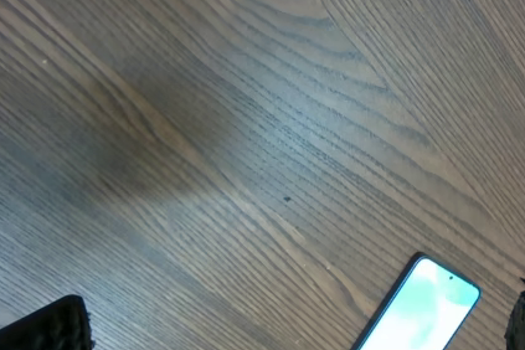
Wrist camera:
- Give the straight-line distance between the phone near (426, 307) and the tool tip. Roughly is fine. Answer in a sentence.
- The gap from the gripper tips to the phone near (426, 307) is around 11 inches.
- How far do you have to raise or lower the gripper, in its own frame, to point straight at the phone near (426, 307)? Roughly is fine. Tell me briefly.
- Go 7 inches down.
